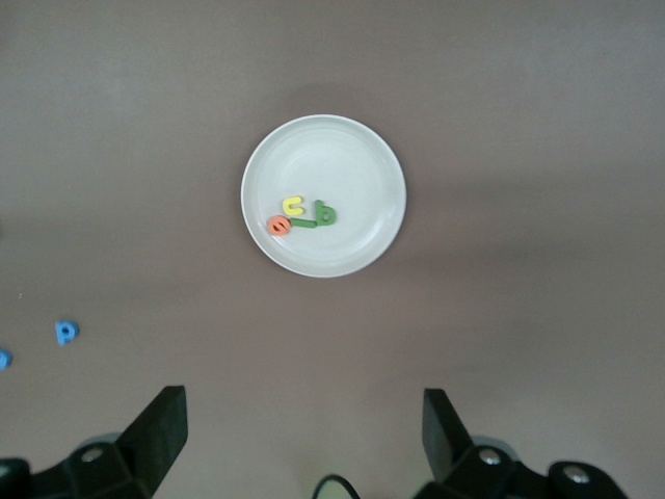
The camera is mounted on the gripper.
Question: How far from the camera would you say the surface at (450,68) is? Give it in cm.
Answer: approx. 46.6cm

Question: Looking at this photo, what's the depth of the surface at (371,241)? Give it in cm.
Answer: approx. 51.7cm

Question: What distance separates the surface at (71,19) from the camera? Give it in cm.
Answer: approx. 44.2cm

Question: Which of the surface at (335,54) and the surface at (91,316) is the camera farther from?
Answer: the surface at (91,316)

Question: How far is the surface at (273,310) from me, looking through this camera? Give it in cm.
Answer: approx. 55.5cm

